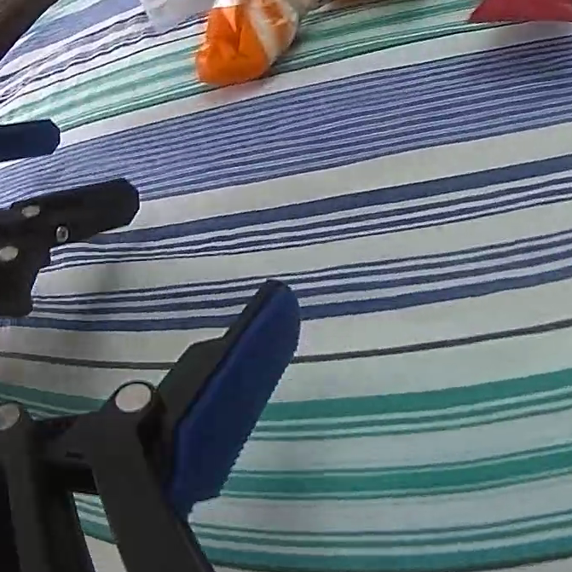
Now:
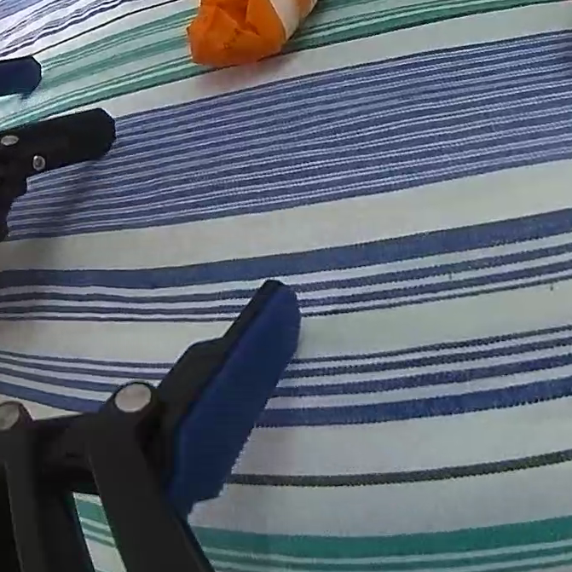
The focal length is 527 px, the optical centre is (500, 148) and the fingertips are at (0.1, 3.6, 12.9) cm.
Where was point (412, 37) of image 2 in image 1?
[365, 60]
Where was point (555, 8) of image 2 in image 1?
[476, 35]
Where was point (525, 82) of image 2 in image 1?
[442, 89]
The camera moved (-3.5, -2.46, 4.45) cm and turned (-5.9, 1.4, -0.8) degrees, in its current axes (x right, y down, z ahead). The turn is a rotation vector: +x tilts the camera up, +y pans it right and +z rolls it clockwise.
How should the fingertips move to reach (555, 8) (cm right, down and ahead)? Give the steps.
In image 1: (476, 35)
Lens distortion: small
Without the rotation = (476, 35) rotated by (5.9, -1.4, 0.8) degrees = (464, -24)
Parallax in x = 464 - 555 = -91 px
Pixels from centre = 464 - 500 = -36 px
Depth = (focal length * move right - pixels from centre * move ahead) / parallax = (527 * (-3.5) - (-36) * 4.45) / (-91) = (-1844.5 - (-160.2)) / (-91) = -1684.3 / (-91) = 18.5 cm
Right of the camera ≈ 2.0 cm
Down from the camera ≈ -5.1 cm
From the fingertips = (right, down, depth) - fingertips = (2.0, -5.1, 18.5) - (0.1, 3.6, 12.9) = (1.9, -8.7, 5.6) cm
Between the fingers? no
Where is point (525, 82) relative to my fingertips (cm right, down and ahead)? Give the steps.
In image 1: (442, 89)
Lens distortion: small
Without the rotation = (442, 89) rotated by (5.9, -1.4, 0.8) degrees = (429, 32)
Parallax in x = 429 - 525 = -96 px
Pixels from centre = 429 - 500 = -71 px
Depth = (focal length * move right - pixels from centre * move ahead) / parallax = (527 * (-3.5) - (-71) * 4.45) / (-96) = (-1844.5 - (-315.95)) / (-96) = -1528.55 / (-96) = 15.9 cm
Right of the camera = (x - centre x) * depth / focal length = (525 - 500) * 15.9 / 527 = 0.8 cm
Down from the camera = (y - centre y) * depth / focal length = (82 - 148) * 15.9 / 527 = -2.0 cm
From the fingertips = (right, down, depth) - fingertips = (0.8, -2.0, 15.9) - (0.1, 3.6, 12.9) = (0.7, -5.6, 3.0) cm
Between the fingers? no
